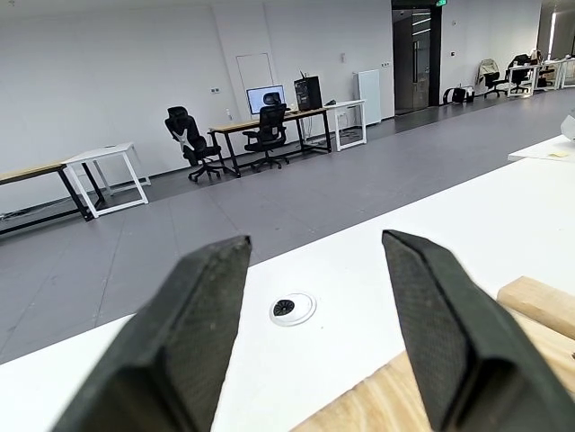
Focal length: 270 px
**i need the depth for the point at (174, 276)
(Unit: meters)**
Looking through the camera, the point at (174, 276) is about 0.066 meters away.

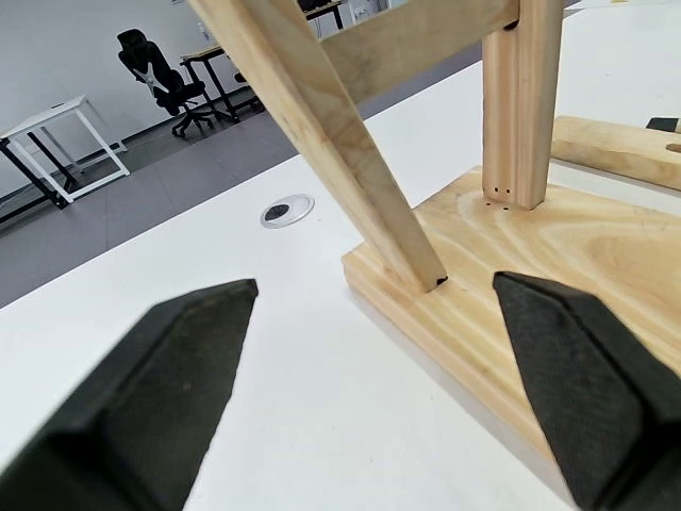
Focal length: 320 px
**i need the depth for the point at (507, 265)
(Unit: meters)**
Looking through the camera, the point at (507, 265) is about 0.185 meters away.

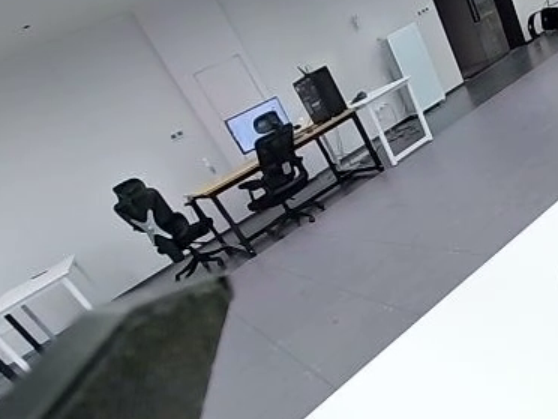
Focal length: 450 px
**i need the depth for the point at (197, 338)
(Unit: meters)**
Looking through the camera, the point at (197, 338) is about 0.086 meters away.

